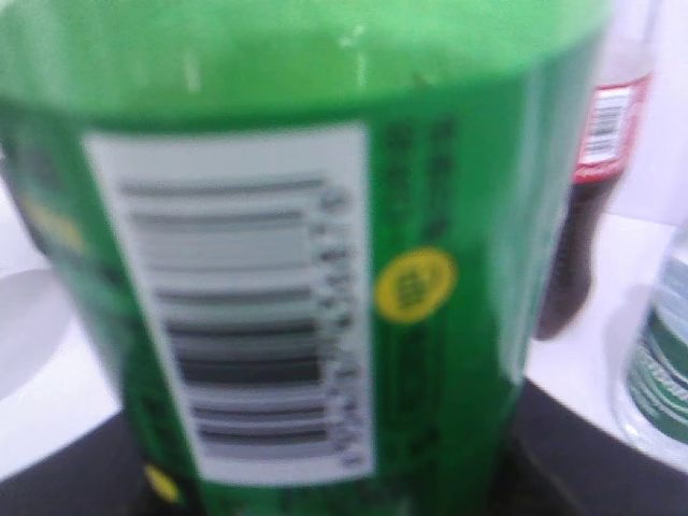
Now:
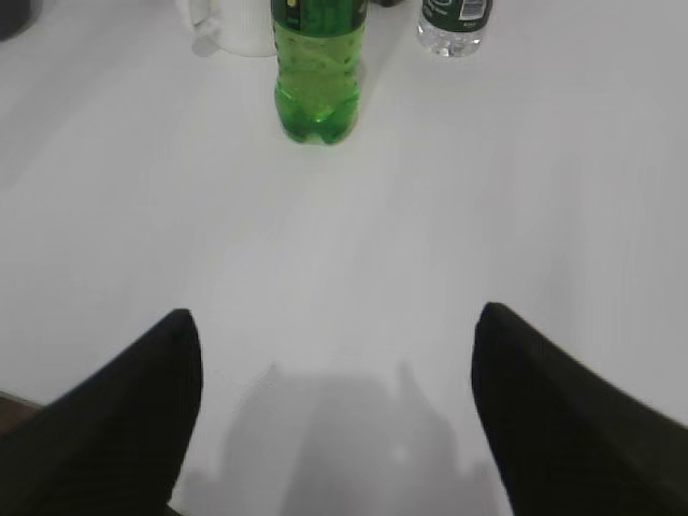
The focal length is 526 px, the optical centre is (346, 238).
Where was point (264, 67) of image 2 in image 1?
out of view
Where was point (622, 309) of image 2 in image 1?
out of view
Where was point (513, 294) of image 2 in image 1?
out of view
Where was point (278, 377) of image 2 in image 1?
out of view
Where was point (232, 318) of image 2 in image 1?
out of view
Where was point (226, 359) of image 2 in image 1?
out of view
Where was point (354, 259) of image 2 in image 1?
out of view
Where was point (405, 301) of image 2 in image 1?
out of view
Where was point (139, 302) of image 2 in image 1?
out of view
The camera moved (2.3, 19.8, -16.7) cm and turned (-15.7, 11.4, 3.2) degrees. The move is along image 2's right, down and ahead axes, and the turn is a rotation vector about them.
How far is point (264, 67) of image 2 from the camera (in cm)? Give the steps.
In image 1: out of view, so can't triangulate
Estimated depth ≈ 41.6 cm
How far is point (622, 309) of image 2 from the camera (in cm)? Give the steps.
In image 1: out of view, so can't triangulate
Estimated depth ≈ 30.8 cm
